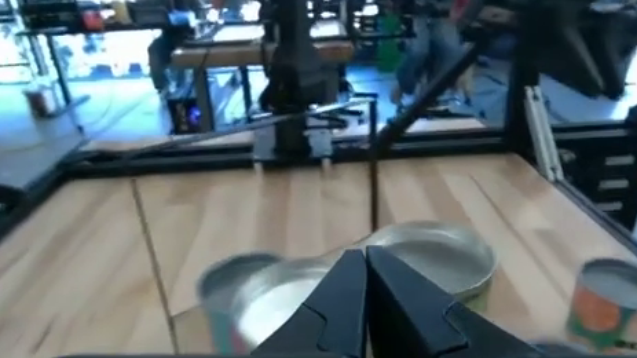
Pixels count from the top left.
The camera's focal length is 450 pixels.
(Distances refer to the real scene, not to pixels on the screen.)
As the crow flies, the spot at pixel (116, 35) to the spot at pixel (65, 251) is 366cm.
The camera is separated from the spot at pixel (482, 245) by 24cm.
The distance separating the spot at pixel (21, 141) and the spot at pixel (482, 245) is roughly 392cm.
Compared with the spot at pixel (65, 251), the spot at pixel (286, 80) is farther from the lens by 13cm.
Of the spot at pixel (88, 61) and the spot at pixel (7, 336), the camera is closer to the spot at pixel (7, 336).
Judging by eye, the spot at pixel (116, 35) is 368cm from the camera.
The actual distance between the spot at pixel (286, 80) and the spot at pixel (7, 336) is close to 45cm.
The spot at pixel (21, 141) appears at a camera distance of 337cm.
